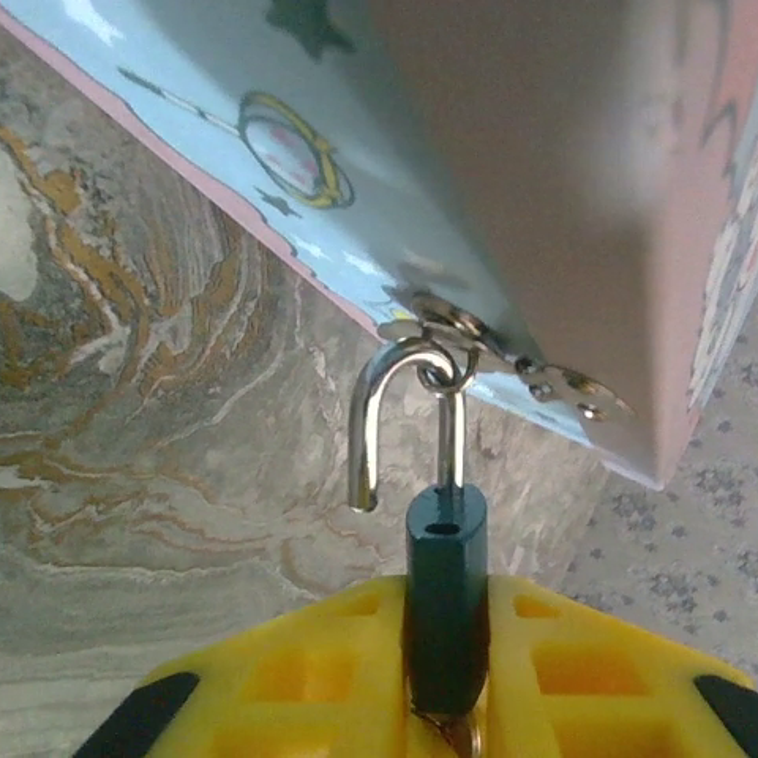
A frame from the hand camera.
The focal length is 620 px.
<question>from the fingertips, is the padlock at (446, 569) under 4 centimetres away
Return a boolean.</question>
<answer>true</answer>
